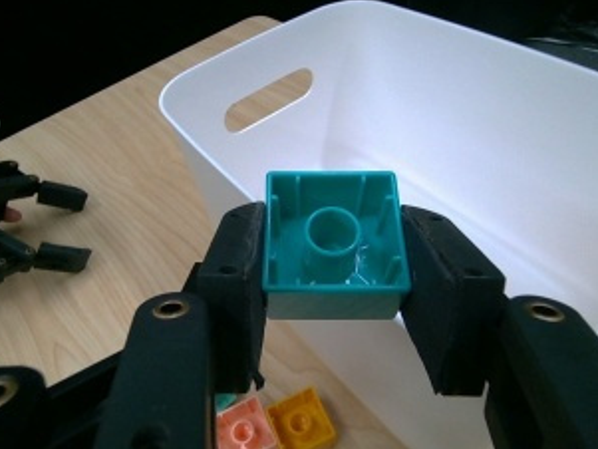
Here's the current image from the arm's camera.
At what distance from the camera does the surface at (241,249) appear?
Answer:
about 8.2 centimetres
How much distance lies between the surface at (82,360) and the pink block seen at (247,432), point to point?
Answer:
about 14.5 centimetres
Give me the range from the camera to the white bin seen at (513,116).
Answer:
about 27.1 centimetres
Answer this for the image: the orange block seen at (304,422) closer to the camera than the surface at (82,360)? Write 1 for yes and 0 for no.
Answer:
1
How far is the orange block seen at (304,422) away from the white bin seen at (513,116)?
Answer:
about 22.6 centimetres
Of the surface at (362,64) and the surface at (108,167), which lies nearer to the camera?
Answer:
the surface at (362,64)
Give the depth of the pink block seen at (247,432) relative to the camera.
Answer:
about 24.9 centimetres
